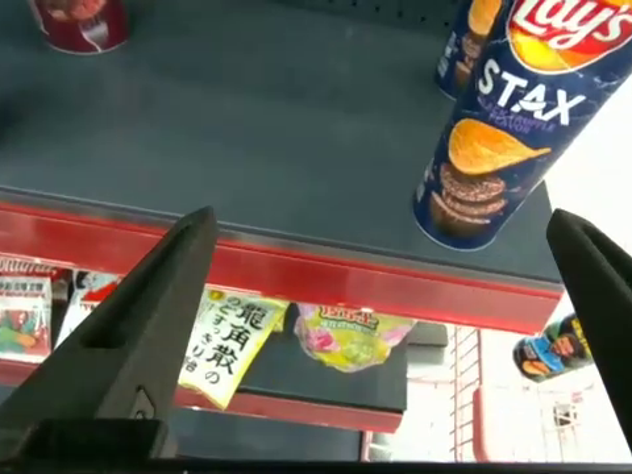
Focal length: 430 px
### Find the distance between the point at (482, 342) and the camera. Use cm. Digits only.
49.3

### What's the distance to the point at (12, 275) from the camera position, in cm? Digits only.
65.1

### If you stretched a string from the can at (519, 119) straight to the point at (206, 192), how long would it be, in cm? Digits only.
19.7

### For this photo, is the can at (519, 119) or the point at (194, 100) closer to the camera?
can at (519, 119)

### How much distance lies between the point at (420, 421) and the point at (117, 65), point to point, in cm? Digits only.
103.2

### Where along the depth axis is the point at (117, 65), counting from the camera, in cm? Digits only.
36.6

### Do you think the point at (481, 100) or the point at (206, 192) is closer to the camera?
point at (481, 100)

